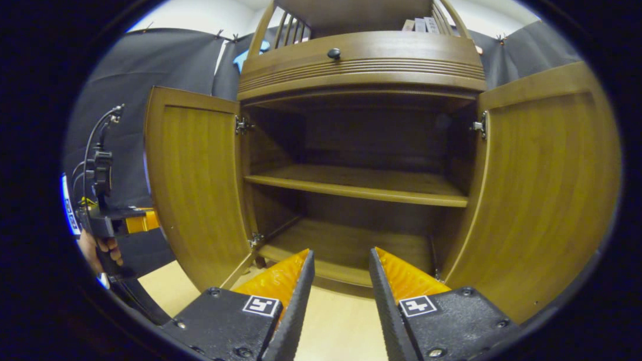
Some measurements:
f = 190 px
I'd like the distance from the camera to the surface at (266,214). Measure in metres. Reply in plain English. -> The range from the camera to the surface at (266,214) is 0.591 m.
Measure how far the shoe cabinet at (364,62) and the surface at (293,160) are from each other. Measure in metres. Reply in plain English. -> The shoe cabinet at (364,62) and the surface at (293,160) are 0.462 m apart.
Find the depth of the shoe cabinet at (364,62). Measure in metres. Reply in plain English. -> The camera sees the shoe cabinet at (364,62) at a depth of 0.274 m.
How far is the surface at (366,226) from where the picture was taken (metres)? Reply in plain English. -> The estimated depth of the surface at (366,226) from the camera is 0.707 m.
The surface at (406,118) and the surface at (293,160): which is further from the camera? Reply in plain English. -> Comparing the surface at (293,160) and the surface at (406,118), the more distant object is the surface at (293,160).
Compute the depth of the surface at (273,209) in camera coordinates. Measure in metres. Reply in plain English. -> The surface at (273,209) sits 0.624 m from the camera.
